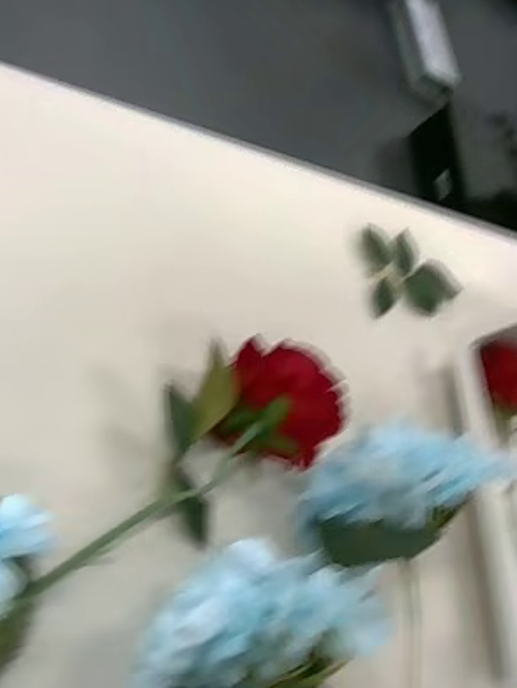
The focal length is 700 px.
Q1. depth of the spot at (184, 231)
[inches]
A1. 21.7in

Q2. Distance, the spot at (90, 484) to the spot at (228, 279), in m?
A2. 0.208m

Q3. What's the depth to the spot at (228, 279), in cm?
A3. 56.1cm

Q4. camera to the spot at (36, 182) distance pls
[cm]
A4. 48.5cm

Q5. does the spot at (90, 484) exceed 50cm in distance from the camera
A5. no

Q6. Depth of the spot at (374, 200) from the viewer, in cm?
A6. 73.5cm

